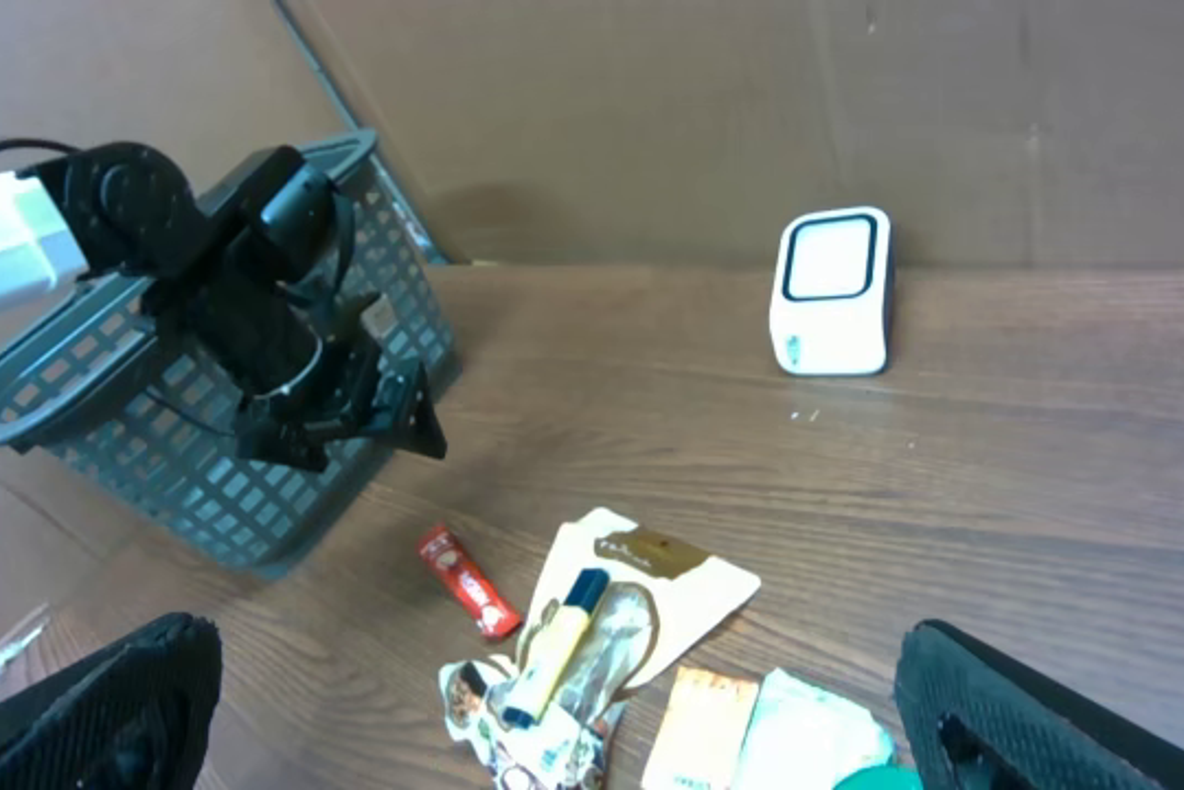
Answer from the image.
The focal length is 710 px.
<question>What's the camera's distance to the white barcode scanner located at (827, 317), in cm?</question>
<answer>Approx. 56.4 centimeters</answer>
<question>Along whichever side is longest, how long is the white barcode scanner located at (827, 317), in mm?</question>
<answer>Approx. 138 millimeters</answer>
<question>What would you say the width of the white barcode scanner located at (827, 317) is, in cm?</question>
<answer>Approx. 9.0 centimeters</answer>
